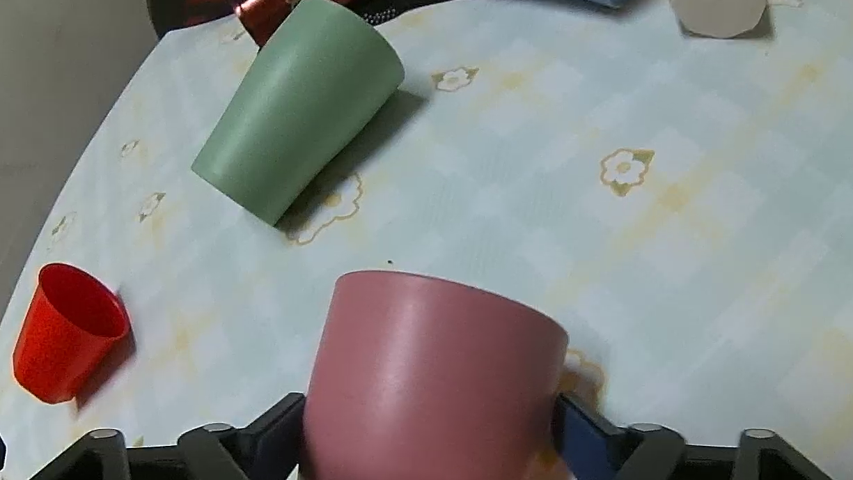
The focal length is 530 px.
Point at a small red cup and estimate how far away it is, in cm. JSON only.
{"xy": [55, 350], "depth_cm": 22.5}
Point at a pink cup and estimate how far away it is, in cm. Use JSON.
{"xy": [434, 378], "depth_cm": 10.7}
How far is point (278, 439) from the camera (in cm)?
11.1
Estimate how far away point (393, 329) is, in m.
0.110
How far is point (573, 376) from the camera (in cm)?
17.0
